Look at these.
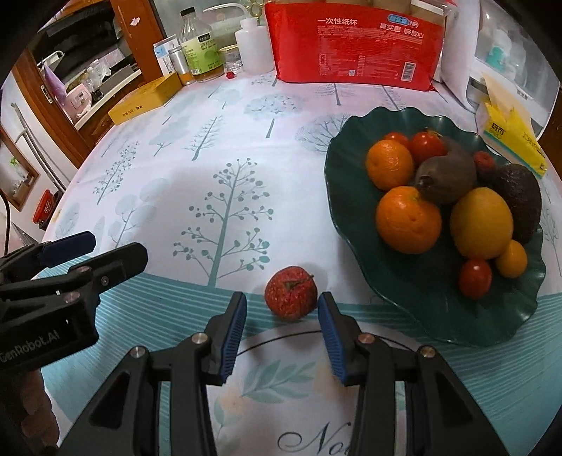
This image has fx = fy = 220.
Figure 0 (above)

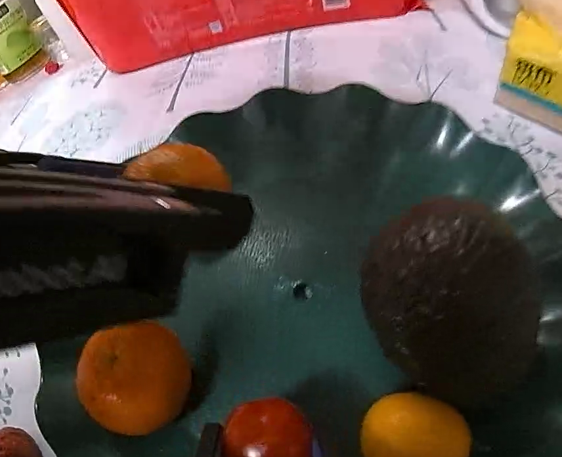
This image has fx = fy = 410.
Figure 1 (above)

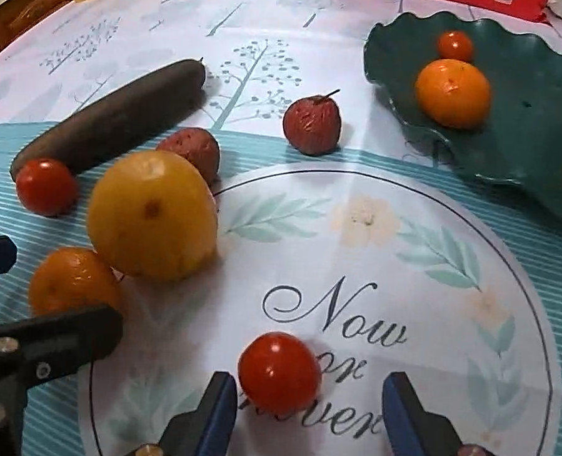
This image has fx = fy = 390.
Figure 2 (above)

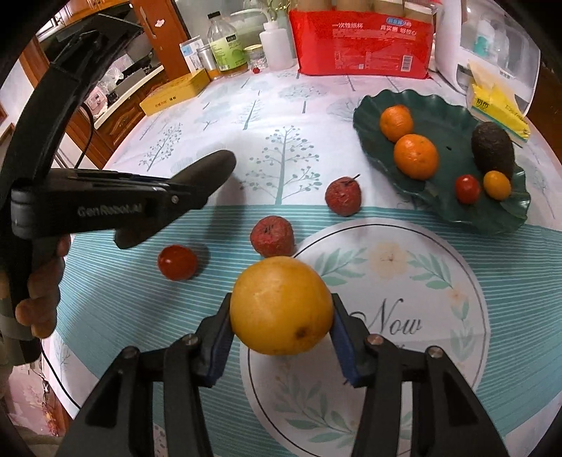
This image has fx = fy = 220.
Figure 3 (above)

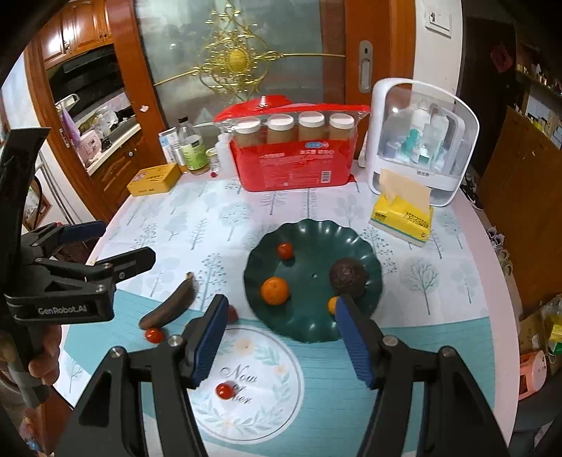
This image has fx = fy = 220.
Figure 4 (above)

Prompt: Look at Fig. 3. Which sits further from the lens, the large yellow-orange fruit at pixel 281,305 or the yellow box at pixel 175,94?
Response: yellow box

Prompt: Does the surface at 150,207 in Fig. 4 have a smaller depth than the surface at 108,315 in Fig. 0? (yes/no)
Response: No

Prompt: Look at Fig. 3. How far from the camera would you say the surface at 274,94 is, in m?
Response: 0.303

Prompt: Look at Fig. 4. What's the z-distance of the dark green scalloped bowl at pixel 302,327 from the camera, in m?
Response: 0.313

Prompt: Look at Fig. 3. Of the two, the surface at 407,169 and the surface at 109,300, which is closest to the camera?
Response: surface at 407,169

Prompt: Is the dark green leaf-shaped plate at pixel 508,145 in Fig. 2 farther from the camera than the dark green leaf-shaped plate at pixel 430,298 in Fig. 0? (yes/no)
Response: Yes

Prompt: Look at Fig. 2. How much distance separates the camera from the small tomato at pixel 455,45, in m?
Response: 0.242

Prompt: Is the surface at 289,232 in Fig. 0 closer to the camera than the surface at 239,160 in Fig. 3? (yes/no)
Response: Yes

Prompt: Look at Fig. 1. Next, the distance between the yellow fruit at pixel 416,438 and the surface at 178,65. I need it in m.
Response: 0.324

